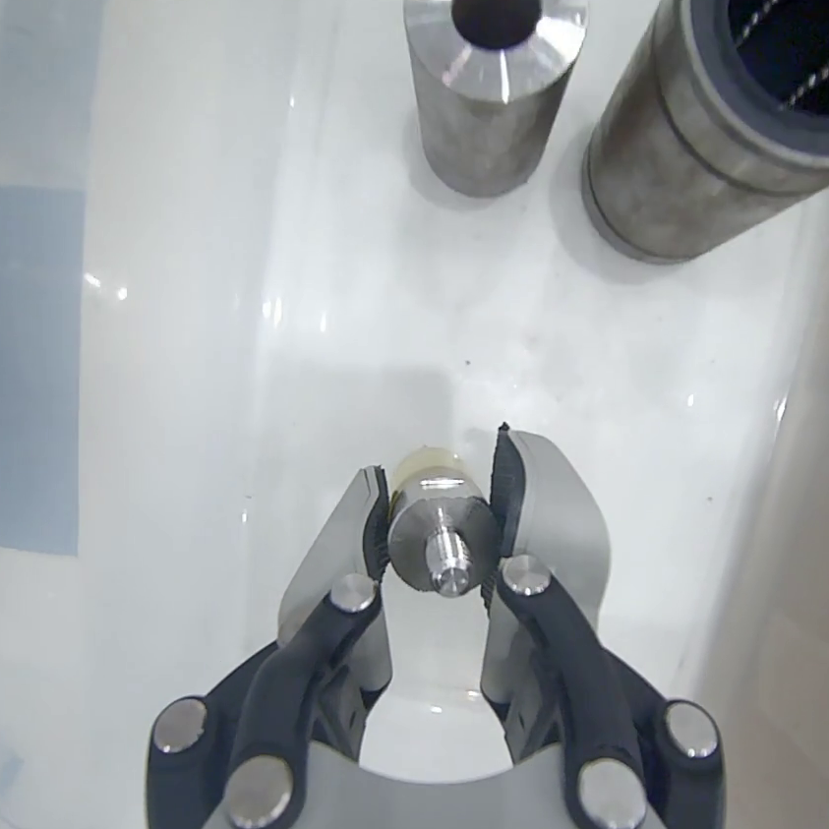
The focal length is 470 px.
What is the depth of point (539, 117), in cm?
10.7
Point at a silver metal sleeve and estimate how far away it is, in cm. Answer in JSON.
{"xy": [493, 39], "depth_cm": 9.8}
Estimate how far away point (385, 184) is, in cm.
14.3
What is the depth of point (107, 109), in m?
0.137
